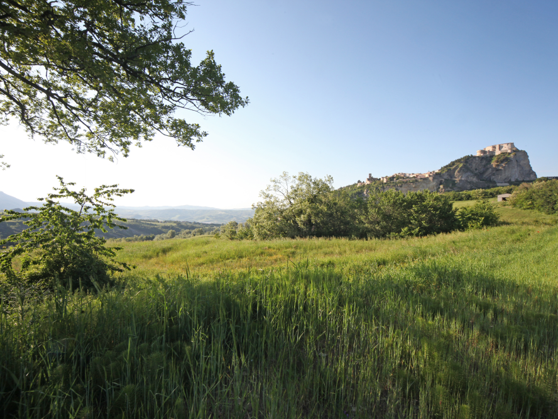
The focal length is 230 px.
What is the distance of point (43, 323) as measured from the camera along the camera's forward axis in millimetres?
2130

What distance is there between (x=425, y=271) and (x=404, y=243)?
9962 millimetres

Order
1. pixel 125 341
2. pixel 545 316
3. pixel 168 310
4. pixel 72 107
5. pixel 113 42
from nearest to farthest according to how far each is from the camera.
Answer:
pixel 125 341 → pixel 168 310 → pixel 545 316 → pixel 113 42 → pixel 72 107

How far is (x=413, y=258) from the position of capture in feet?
29.8

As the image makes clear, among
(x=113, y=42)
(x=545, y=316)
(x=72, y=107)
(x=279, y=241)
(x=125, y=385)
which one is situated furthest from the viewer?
(x=279, y=241)

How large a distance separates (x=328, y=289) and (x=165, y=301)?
237 cm

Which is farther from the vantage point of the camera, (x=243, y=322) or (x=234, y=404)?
(x=243, y=322)

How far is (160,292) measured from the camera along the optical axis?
307 centimetres

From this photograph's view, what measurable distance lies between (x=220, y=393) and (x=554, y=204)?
185ft

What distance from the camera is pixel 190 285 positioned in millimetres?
3327

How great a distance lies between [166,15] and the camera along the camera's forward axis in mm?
6412

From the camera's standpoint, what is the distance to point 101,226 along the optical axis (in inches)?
249

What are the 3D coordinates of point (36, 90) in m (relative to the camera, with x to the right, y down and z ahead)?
(-8.06, -3.95, 7.89)

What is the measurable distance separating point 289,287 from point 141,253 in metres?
14.5

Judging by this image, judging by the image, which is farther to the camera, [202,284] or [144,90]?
[144,90]

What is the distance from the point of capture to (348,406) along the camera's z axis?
6.24 ft

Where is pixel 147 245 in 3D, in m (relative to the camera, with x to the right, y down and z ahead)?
(-9.76, 2.67, 17.50)

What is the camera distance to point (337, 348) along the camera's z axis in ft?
8.69

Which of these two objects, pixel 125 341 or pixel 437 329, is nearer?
pixel 125 341

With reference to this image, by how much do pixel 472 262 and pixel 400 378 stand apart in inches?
274

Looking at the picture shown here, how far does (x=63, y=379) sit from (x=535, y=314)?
555 centimetres

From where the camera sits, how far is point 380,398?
2.03 m

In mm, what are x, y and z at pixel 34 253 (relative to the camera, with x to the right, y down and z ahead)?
(-5820, 1065, 5667)
